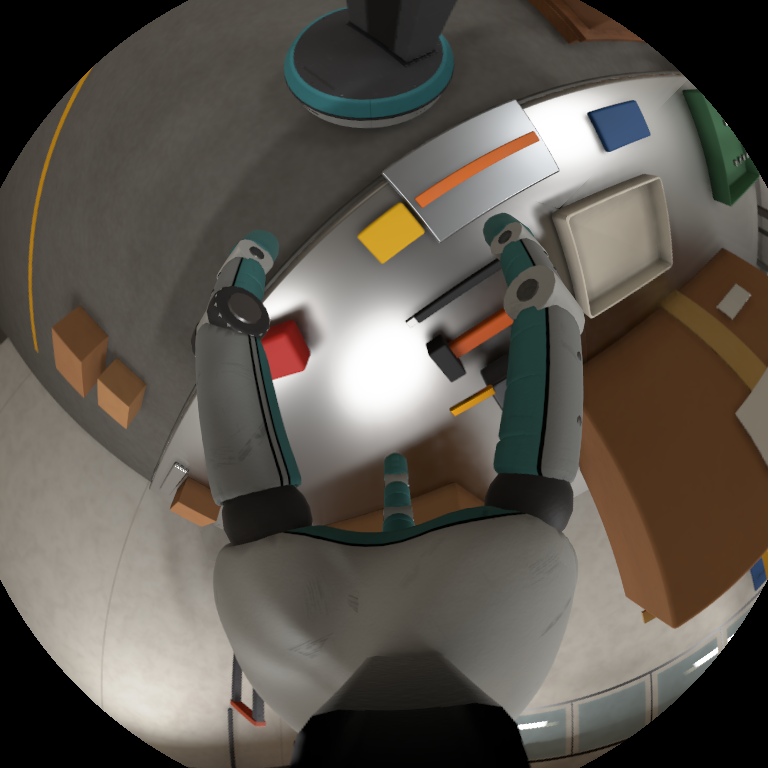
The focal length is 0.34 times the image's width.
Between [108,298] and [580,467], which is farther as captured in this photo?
[108,298]

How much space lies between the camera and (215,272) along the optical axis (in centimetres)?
105.5

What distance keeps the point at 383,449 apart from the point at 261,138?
1.314 metres

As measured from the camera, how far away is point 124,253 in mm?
854

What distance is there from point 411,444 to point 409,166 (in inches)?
20.27

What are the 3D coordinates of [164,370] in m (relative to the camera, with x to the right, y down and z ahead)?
(-1.612, -0.099, 1.428)

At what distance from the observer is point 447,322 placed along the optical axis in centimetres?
37.6

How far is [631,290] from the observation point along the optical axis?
28.1 cm

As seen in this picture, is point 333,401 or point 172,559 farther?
point 172,559

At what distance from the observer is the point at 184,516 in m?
0.725

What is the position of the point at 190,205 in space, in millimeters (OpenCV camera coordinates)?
(-947, -874, 803)

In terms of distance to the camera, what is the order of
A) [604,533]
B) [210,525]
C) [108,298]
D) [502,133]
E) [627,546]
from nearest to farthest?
[502,133] → [627,546] → [108,298] → [604,533] → [210,525]

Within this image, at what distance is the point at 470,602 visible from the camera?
2.3 cm

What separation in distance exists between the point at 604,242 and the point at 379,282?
0.379 m

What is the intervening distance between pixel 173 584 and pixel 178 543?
0.711 m

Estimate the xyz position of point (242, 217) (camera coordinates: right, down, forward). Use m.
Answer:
(-0.652, -0.767, 0.900)

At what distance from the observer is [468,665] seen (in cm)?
1.8

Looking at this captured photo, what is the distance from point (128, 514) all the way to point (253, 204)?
14.540 ft

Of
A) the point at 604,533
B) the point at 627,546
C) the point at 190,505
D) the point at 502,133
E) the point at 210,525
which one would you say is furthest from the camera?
the point at 210,525

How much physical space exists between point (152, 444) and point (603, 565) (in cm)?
594.7

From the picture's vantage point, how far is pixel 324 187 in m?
0.859

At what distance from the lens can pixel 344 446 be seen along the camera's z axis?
56.4 cm

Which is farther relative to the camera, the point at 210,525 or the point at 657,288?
the point at 210,525
